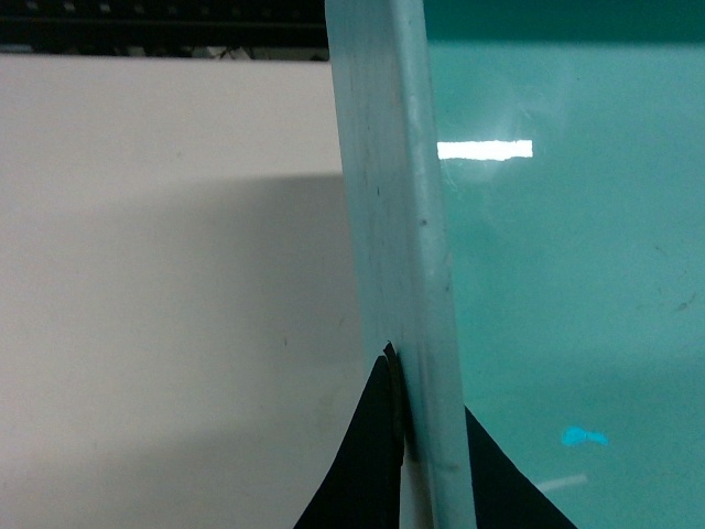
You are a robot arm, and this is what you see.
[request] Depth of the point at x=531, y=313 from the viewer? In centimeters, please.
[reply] 17.4 cm
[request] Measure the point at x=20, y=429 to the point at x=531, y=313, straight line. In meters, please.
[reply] 0.240 m
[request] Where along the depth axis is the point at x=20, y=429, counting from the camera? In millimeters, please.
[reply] 213 mm
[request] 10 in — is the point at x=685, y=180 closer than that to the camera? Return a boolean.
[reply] true
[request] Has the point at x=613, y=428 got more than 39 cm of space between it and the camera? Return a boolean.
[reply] false
